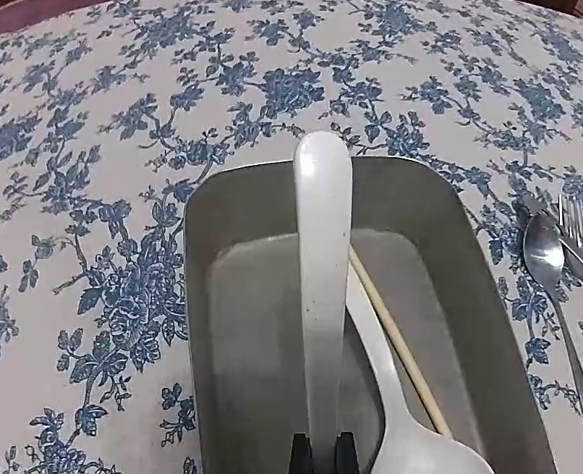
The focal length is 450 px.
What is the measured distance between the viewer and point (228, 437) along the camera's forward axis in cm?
17.6

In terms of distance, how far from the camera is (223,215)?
0.707 ft

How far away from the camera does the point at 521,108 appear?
347 mm

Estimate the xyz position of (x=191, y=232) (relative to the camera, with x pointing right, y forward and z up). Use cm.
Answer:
(-4.3, 19.1, 0.3)

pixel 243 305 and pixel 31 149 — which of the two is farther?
pixel 31 149

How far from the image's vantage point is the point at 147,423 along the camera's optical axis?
18.1 centimetres

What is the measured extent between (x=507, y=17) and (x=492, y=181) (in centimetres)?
36.5

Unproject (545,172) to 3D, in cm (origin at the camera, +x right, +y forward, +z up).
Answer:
(18.6, 29.4, 5.7)

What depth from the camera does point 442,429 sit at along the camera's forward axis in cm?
17.5

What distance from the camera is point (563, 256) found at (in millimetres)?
246

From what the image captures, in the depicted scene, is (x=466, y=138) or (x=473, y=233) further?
(x=466, y=138)

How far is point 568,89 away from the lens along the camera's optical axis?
1.270 feet

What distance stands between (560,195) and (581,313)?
10.0 centimetres

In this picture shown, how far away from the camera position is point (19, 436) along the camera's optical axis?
17.3 centimetres

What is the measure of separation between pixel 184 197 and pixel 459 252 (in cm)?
16.0

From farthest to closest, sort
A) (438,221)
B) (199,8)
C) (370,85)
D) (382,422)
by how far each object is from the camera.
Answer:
(199,8), (370,85), (438,221), (382,422)

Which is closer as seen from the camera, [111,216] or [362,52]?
[111,216]

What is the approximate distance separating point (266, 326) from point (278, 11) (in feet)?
1.180

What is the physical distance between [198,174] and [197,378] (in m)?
0.154

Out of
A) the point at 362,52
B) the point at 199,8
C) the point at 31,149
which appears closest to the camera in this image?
the point at 31,149

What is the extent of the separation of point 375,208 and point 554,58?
15.23 inches

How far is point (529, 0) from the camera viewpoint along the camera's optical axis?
688 millimetres

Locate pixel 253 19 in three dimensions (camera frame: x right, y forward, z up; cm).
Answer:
(-4.1, 42.0, 22.7)
